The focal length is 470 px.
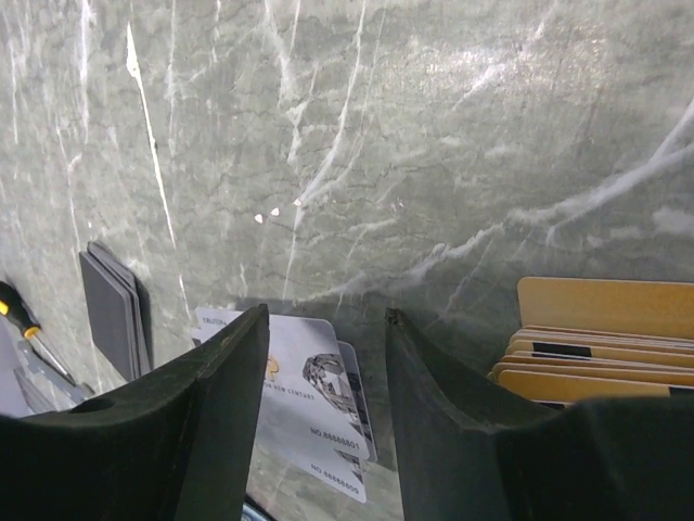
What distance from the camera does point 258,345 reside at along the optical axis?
0.13 metres

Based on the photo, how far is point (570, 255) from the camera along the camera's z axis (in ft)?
0.36

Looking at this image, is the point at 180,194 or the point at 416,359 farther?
the point at 180,194

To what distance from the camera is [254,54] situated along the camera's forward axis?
0.495ft

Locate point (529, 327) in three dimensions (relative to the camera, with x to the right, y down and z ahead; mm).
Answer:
(46, 17, 119)

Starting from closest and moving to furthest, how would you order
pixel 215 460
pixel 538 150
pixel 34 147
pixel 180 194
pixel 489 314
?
pixel 215 460 < pixel 538 150 < pixel 489 314 < pixel 180 194 < pixel 34 147

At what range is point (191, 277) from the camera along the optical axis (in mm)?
233

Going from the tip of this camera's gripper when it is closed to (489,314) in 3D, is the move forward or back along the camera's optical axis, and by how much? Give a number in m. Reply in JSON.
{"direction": "back", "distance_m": 0.020}

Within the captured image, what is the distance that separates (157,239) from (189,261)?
1.08 inches

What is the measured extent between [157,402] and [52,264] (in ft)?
1.23

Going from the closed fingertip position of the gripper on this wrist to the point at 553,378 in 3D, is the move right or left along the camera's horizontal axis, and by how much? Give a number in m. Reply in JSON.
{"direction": "right", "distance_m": 0.053}

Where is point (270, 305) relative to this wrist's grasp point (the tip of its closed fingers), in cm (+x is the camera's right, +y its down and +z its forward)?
(-2.5, 0.1, 4.7)

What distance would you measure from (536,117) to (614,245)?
0.107 ft

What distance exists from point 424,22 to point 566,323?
0.261 feet

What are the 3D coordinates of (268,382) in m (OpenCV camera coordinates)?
(-0.032, 0.049, 0.190)

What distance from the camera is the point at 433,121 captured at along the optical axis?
0.12 meters

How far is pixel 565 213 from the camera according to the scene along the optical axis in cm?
10.7

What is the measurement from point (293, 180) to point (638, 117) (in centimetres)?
10.2

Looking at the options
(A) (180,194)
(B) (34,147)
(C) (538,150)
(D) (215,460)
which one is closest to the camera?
(D) (215,460)

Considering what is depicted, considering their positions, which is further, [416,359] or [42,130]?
[42,130]

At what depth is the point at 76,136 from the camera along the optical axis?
26.1 centimetres

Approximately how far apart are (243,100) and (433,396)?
12.4 cm

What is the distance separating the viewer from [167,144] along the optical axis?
0.20 m

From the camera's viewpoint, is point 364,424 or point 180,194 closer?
point 364,424

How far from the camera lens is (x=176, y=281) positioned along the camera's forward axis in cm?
24.5

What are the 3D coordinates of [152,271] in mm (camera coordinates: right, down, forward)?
(-108, 6, 260)

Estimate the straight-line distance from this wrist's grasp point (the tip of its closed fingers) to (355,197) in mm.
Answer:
39
